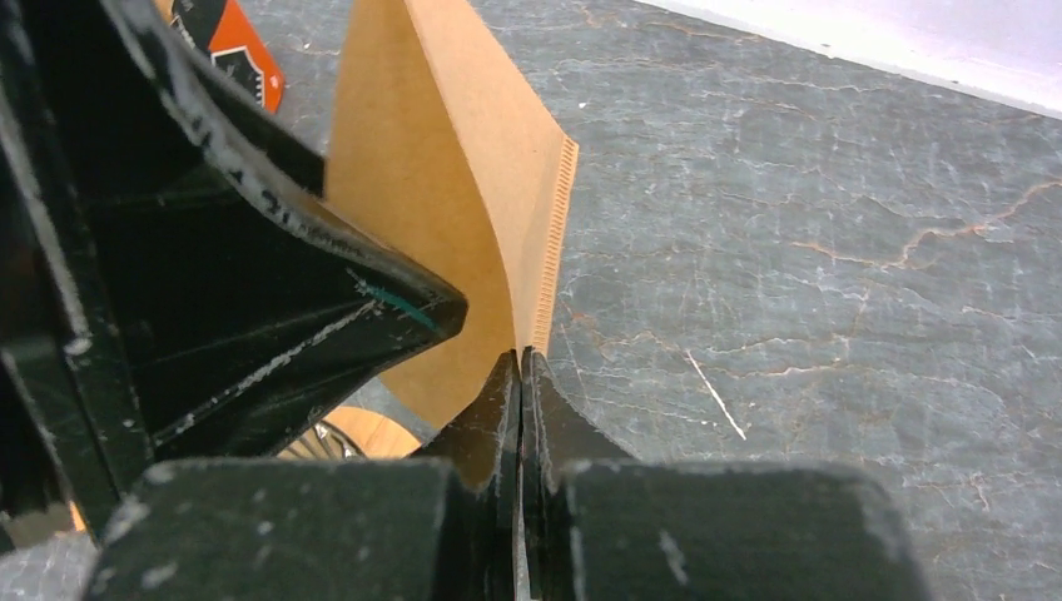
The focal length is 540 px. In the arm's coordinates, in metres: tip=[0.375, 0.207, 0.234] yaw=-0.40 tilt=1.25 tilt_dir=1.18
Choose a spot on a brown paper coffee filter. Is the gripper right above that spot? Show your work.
Brown paper coffee filter: at (451, 155)
Going straight down, the gripper lands at: (538, 446)
Gap right in the image: about -0.014 m
Gap up in the image: about 0.038 m
Image right, in the arm's axes = (cos(yaw), sin(yaw)) = (cos(-0.40), sin(-0.40)) = (0.921, -0.389)
Image up, in the arm's axes = (-sin(yaw), cos(yaw)) = (0.389, 0.921)
Move = gap right * image right + gap up * image up = -0.014 * (0.921, -0.389) + 0.038 * (0.389, 0.921) = (0.002, 0.040) m
Target = tip + move = (0.375, 0.207) + (0.002, 0.040) = (0.377, 0.247) m
Length of the move = sqrt(0.002^2 + 0.040^2) = 0.040 m
Lined up (within 0.02 m)? 0.040 >= 0.02, so no
